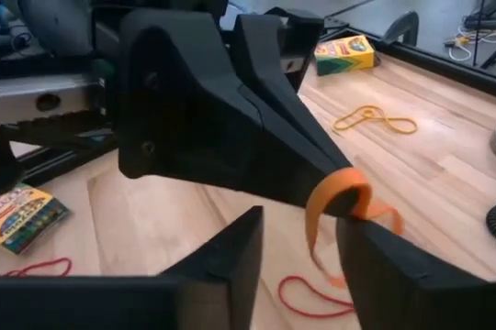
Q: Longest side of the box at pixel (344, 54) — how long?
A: 0.095 meters
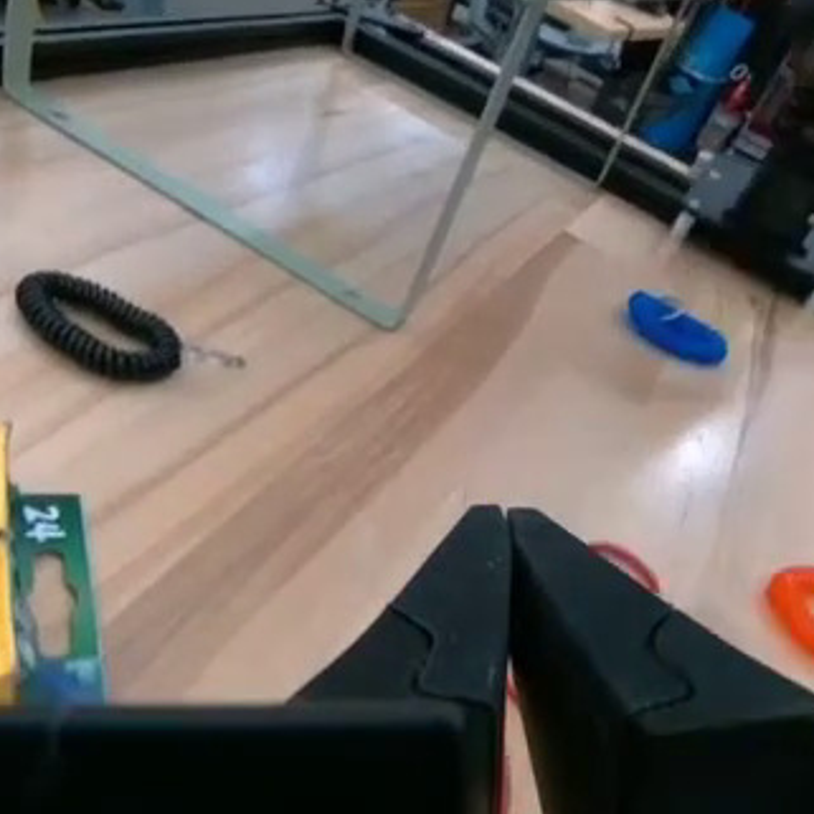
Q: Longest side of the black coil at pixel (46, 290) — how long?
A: 0.061 meters
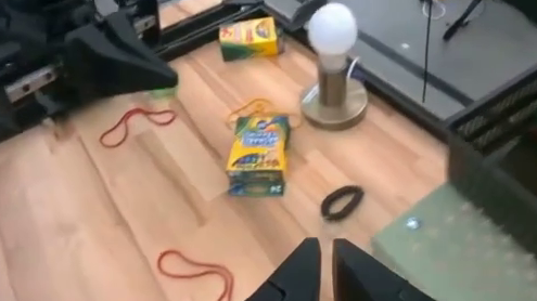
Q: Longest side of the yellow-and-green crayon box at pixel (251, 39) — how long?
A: 0.099 meters
